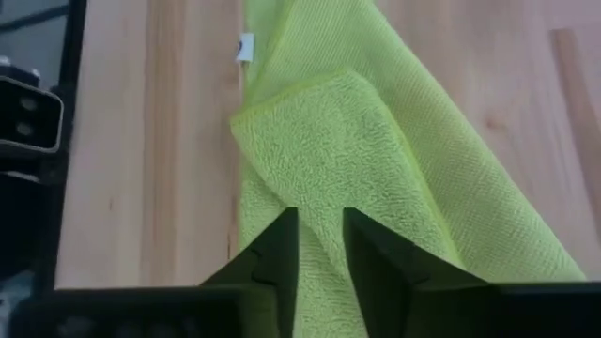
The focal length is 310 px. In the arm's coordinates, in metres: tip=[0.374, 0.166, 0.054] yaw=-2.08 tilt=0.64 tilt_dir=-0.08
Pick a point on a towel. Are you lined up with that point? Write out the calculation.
Towel: at (377, 161)
Where the gripper would land if it went straight down: (352, 225)
Gap right in the picture ~ 0.014 m
Gap up in the picture ~ 0.036 m
Picture right, in the arm's axes = (cos(yaw), sin(yaw)) = (cos(-2.08), sin(-2.08)) = (-0.487, -0.873)
Picture up, in the arm's axes = (-sin(yaw), cos(yaw)) = (0.873, -0.487)
Move = gap right * picture right + gap up * picture up = 0.014 * (-0.487, -0.873) + 0.036 * (0.873, -0.487) = (0.025, -0.030) m
Goal = tip + move = (0.374, 0.166) + (0.025, -0.030) = (0.399, 0.136) m
Length of the move = sqrt(0.025**2 + (-0.030)**2) = 0.039 m
Lined up (within 0.02 m)? 0.039 >= 0.02, so no
